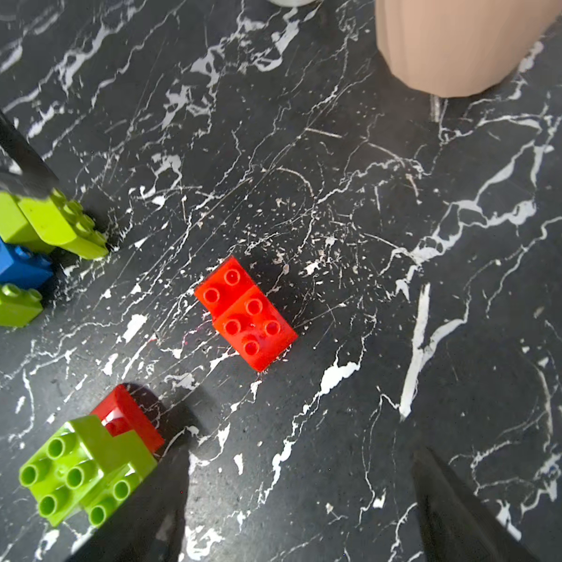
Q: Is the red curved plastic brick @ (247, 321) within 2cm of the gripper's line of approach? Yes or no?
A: no
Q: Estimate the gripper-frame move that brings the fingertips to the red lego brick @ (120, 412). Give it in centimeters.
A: left by 11.2, down by 6.2, forward by 7.5
